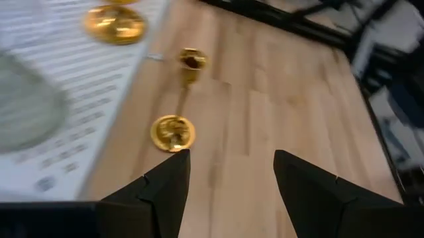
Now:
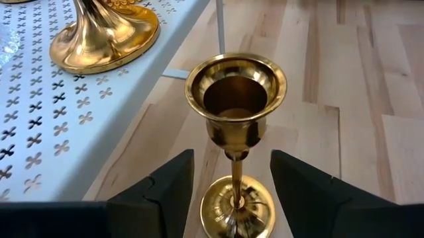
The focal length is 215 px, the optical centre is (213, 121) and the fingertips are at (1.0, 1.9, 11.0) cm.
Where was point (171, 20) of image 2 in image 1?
[150, 21]
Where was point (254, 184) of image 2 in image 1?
[184, 120]
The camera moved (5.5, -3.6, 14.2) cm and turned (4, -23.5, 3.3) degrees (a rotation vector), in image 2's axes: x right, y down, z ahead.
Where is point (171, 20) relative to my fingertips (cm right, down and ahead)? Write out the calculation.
Match in image 1: (150, 21)
Lens distortion: small
Without the rotation = (150, 21) rotated by (-4, 23.5, -3.3) degrees = (236, 43)
Parallax in x = 236 - 171 = 65 px
Pixels from centre = 236 - 213 = 23 px
Depth = (focal length * move right - pixels from centre * move ahead) / parallax = (215 * 5.5 - 23 * 14.2) / 65 = (1182.5 - 326.6) / 65 = 855.9 / 65 = 13.2 cm
Right of the camera = (x - centre x) * depth / focal length = (171 - 213) * 13.2 / 215 = -2.6 cm
Down from the camera = (y - centre y) * depth / focal length = (20 - 121) * 13.2 / 215 = -6.2 cm
Offset = (right, down, depth) - fingertips = (-2.6, -6.2, 13.2) - (1.0, 1.9, 11.0) = (-3.6, -8.1, 2.2) cm
Would closing now pinch that exact spot? no
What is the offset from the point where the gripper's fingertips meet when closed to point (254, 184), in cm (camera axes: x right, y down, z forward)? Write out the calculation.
Match in image 1: (184, 120)
Lens distortion: small
Without the rotation = (184, 120) rotated by (-4, 23.5, -3.3) degrees = (274, 135)
Parallax in y = 135 - 184 = -49 px
Pixels from centre = 135 - 121 = 14 px
Depth = (focal length * move down - pixels from centre * move ahead) / parallax = (215 * (-3.6) - 14 * 14.2) / (-49) = (-774 - 198.8) / (-49) = -972.8 / (-49) = 19.9 cm
Right of the camera = (x - centre x) * depth / focal length = (254 - 213) * 19.9 / 215 = 3.8 cm
Down from the camera = (y - centre y) * depth / focal length = (184 - 121) * 19.9 / 215 = 5.8 cm
Offset = (right, down, depth) - fingertips = (3.8, 5.8, 19.9) - (1.0, 1.9, 11.0) = (2.8, 3.9, 8.9) cm
Would closing now pinch that exact spot? no
